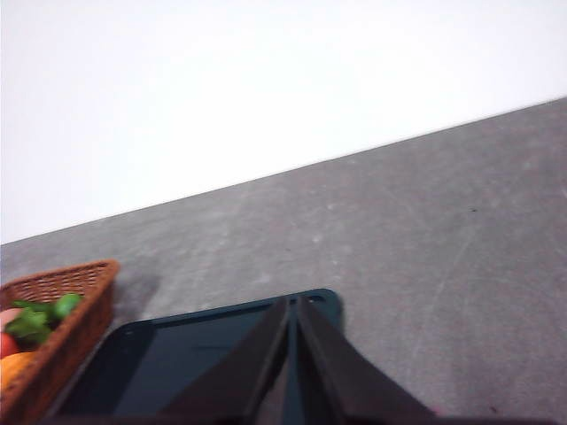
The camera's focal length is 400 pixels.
TCP advance needed to reach the tray at (178, 359) = 208 millimeters
side offset from the jaws to the tray at (178, 359) = left by 110 millimeters
